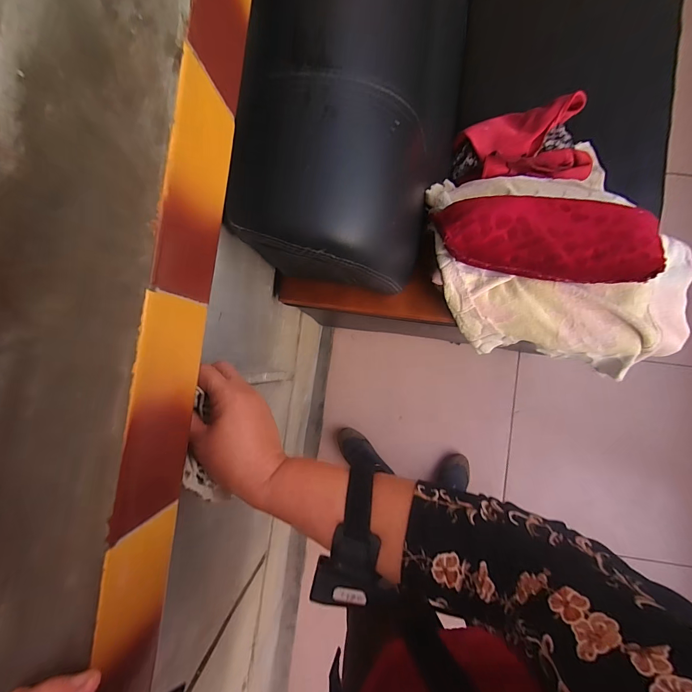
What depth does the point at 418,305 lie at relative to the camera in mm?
630

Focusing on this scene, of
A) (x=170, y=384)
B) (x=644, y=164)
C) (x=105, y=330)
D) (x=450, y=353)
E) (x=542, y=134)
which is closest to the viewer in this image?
(x=105, y=330)

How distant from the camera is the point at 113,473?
205 mm

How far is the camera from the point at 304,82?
0.355 metres

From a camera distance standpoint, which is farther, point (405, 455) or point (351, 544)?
point (405, 455)

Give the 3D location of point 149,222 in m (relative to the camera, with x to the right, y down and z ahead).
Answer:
(-0.115, -0.072, 0.210)

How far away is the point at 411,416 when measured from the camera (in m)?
1.222

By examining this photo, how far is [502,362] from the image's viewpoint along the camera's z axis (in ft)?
4.029

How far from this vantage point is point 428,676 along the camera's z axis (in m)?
0.285

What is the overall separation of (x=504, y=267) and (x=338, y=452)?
34.74 inches

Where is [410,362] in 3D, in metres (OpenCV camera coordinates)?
(0.219, 0.056, 1.227)

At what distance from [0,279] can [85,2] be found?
17.3 centimetres

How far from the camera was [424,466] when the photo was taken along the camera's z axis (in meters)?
1.200

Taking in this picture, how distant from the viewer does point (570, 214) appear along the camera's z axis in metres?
0.520

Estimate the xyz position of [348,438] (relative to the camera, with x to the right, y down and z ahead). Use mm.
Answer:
(10, 305, 1180)

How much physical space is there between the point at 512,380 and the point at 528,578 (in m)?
1.100

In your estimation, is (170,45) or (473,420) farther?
(473,420)

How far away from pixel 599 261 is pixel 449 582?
49.4cm

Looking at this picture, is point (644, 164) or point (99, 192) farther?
point (644, 164)

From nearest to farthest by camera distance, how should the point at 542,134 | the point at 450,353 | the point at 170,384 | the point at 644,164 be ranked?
the point at 170,384 < the point at 542,134 < the point at 644,164 < the point at 450,353

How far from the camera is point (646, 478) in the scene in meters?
1.237

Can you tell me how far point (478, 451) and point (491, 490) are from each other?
0.426 ft

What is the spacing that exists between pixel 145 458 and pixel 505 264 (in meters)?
0.513
